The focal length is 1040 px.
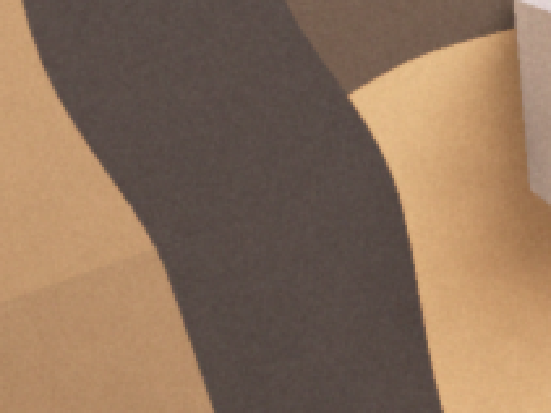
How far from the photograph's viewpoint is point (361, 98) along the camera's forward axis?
142 mm

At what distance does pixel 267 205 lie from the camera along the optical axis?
14.5cm

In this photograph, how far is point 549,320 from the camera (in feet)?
0.521

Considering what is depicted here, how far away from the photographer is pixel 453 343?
0.516 feet

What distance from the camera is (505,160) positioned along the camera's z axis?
0.488 ft

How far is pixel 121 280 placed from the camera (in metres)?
0.145

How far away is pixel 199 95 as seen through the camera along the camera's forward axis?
0.453 feet
